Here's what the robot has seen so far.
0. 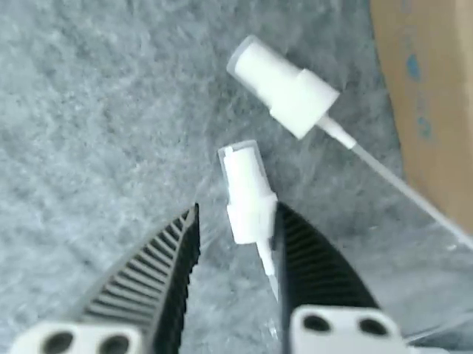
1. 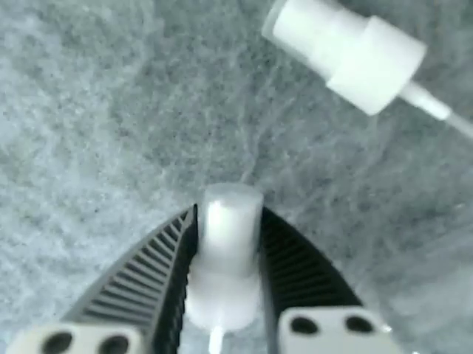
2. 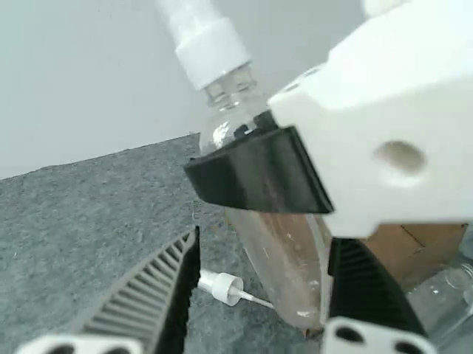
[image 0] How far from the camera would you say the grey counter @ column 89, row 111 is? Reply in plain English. Along the camera's viewing axis, the grey counter @ column 89, row 111 is 14.3 centimetres out.
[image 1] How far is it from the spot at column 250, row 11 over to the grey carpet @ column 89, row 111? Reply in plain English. Going straight from the spot at column 250, row 11 to the grey carpet @ column 89, row 111 covers 6.3 centimetres.
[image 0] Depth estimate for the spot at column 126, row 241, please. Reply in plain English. The depth of the spot at column 126, row 241 is 15.8 centimetres.
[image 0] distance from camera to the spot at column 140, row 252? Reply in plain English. The camera's distance to the spot at column 140, row 252 comes out to 10.4 centimetres.
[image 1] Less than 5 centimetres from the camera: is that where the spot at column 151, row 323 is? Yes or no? no
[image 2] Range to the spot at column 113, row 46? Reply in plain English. The estimated depth of the spot at column 113, row 46 from the camera is 39.8 centimetres.
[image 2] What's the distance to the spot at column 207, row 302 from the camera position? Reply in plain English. The spot at column 207, row 302 is at a depth of 25.6 centimetres.
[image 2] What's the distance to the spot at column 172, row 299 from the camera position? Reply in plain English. From where the picture was taken, the spot at column 172, row 299 is about 8.7 centimetres away.
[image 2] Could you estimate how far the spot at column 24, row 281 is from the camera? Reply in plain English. The estimated depth of the spot at column 24, row 281 from the camera is 26.9 centimetres.
